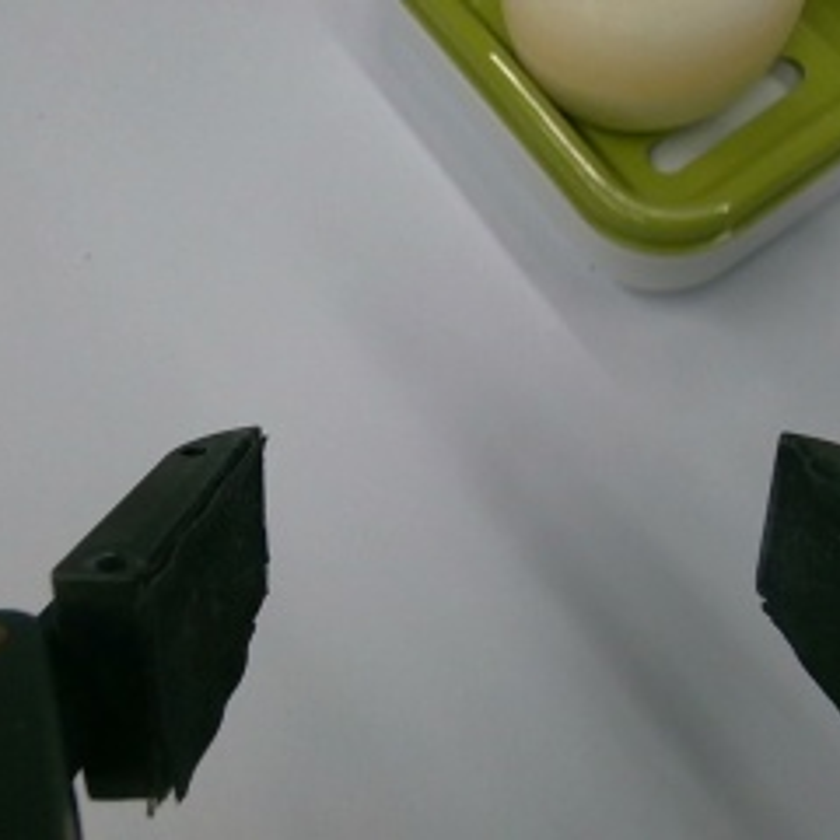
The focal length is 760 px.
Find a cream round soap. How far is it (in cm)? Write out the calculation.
Location: (638, 61)
Edge pixels: (523, 66), (768, 66)
Size in the image = 768 - 523 = 245 px
True size ≈ 5.1 cm
Distance from the camera = focal length * true size / size in the image = 760 * 5.1 / 245 = 15.8 cm
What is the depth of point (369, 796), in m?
0.166
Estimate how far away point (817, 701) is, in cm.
15.3
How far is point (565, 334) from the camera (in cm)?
18.0
